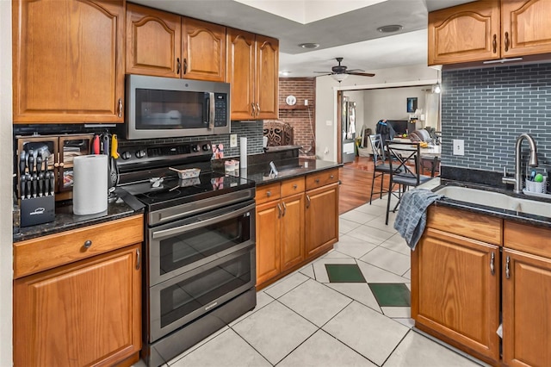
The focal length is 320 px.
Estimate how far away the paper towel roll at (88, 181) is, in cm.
161.1
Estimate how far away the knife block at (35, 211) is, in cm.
145.9
